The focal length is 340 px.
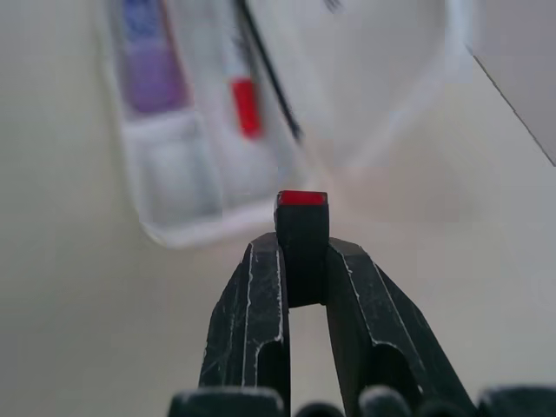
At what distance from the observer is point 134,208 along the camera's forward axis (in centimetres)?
16.2

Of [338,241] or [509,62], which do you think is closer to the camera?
[338,241]

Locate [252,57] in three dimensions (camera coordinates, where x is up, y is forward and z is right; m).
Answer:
(0.087, 0.197, -0.013)

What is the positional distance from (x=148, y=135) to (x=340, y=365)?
14.8 cm

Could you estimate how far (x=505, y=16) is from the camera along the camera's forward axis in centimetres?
23.4

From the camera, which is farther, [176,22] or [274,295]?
[176,22]

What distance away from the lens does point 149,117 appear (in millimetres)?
181

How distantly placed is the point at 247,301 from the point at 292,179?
0.368ft

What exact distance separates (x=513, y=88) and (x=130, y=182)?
0.229 m

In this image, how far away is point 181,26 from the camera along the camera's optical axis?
0.667ft

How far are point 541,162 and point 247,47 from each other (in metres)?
0.177

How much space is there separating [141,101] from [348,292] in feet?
0.526

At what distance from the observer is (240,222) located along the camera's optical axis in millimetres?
161

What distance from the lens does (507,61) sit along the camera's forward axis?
0.218 meters

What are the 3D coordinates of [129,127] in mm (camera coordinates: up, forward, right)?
(43, 178, -76)

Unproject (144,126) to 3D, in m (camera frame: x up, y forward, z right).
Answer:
(0.043, 0.179, -0.068)

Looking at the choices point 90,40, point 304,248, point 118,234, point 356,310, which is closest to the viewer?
point 356,310

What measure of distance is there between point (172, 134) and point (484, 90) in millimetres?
185

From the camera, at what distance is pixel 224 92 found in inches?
7.43

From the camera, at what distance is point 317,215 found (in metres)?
0.091

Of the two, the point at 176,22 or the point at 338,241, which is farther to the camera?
the point at 176,22

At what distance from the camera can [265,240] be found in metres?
0.092

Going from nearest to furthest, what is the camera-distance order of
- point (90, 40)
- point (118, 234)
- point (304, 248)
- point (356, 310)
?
1. point (356, 310)
2. point (304, 248)
3. point (118, 234)
4. point (90, 40)
